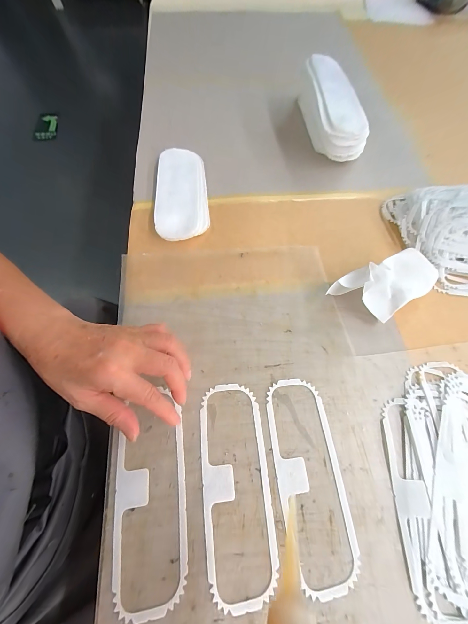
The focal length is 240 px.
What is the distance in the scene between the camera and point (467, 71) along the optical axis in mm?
834

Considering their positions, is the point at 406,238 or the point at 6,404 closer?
the point at 6,404

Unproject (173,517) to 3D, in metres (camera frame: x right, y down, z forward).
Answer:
(-0.061, 0.204, 0.242)

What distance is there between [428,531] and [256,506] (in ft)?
0.558

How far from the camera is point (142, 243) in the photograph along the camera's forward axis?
14.39 inches

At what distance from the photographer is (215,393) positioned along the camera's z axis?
289mm

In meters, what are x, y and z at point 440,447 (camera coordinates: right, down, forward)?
(0.226, 0.148, 0.266)

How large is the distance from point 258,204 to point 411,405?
35.5 centimetres

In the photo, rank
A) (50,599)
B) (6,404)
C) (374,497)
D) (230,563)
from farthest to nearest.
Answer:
(50,599) > (374,497) > (230,563) > (6,404)

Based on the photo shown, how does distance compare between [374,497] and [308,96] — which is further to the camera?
[308,96]

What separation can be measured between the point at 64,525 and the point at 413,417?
16.62 inches

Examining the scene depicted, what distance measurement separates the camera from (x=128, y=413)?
0.753ft

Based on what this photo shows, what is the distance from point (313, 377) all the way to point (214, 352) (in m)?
0.126

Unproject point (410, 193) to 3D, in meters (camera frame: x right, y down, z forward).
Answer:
(0.297, -0.199, 0.410)

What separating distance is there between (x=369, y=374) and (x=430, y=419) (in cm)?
7.7

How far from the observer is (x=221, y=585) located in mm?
222

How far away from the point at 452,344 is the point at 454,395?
0.232 ft

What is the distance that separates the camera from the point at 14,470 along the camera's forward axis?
19.4 cm

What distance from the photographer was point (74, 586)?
0.964 ft

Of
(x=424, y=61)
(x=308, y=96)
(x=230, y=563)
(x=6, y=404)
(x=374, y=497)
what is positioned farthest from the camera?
(x=424, y=61)

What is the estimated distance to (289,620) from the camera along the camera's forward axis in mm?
143

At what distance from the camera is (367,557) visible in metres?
0.235

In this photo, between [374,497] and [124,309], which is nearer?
[374,497]
